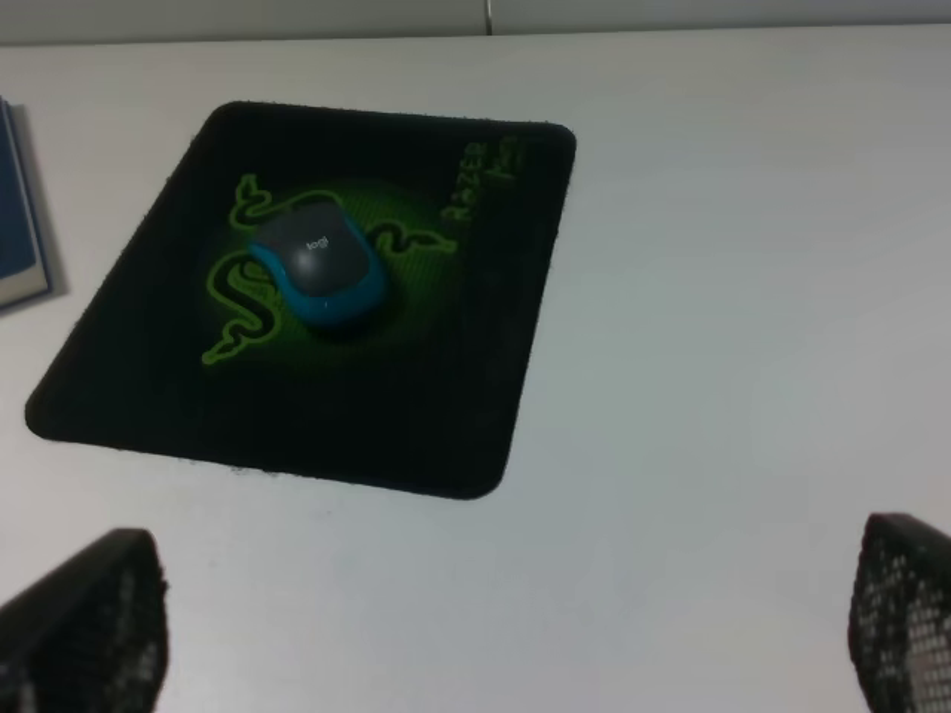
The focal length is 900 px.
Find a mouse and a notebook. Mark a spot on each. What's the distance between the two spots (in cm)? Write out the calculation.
Mouse: at (329, 274), depth ≈ 46.4 cm
Notebook: at (24, 278), depth ≈ 50.9 cm
Gap in the image plane ≈ 17.6 cm
Depth gap = 50.9 - 46.4 = 4.5 cm
Distance = √(gap in the image plane² + depth gap²) = √(17.6² + 4.5²) = 18.2 cm
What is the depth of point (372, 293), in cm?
47.5
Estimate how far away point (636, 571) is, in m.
0.388
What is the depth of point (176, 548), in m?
0.411
